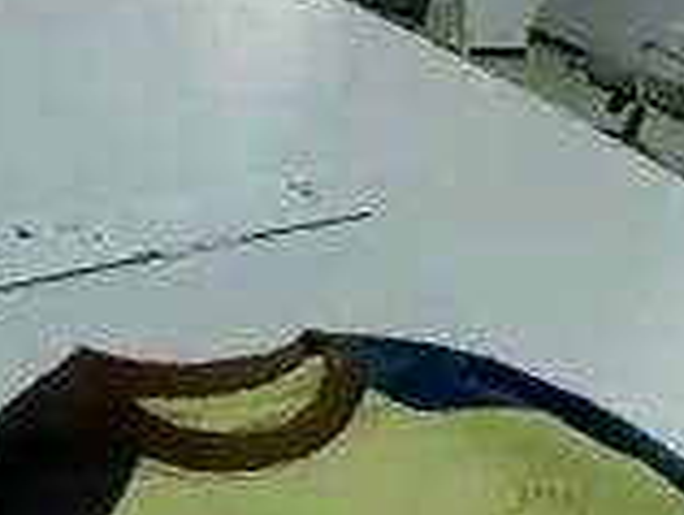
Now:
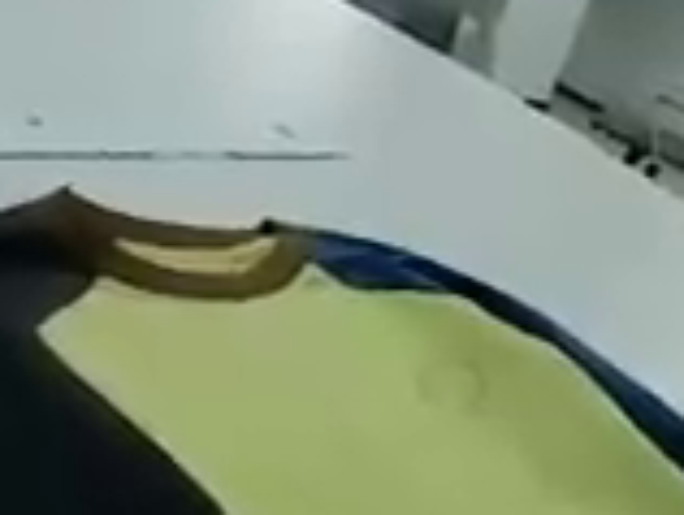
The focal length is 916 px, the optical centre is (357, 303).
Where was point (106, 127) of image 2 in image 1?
[105, 225]
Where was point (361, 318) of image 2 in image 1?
[432, 448]
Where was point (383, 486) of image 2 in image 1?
out of view
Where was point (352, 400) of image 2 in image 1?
out of view
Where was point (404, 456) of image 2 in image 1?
out of view
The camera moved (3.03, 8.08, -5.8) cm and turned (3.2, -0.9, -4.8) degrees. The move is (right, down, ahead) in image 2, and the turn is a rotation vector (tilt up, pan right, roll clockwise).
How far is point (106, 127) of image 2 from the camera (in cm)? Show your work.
In image 1: (105, 225)
Lens distortion: too large to triangulate
Depth by eye ≈ 55.1 cm
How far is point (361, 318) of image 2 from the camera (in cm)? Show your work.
In image 1: (432, 448)
Lens distortion: small
Corrected for the turn = (432, 448) rotated by (-3.2, 0.9, 4.8) degrees = (433, 508)
Parallax in y = 508 - 318 = 190 px
Pixels from centre = 508 - 303 = 205 px
Depth = (focal length * move down - pixels from centre * move ahead) / parallax = (916 * 8.08 - 205 * (-5.8)) / 190 = (7401.28 - (-1189)) / 190 = 8590.28 / 190 = 45.2 cm
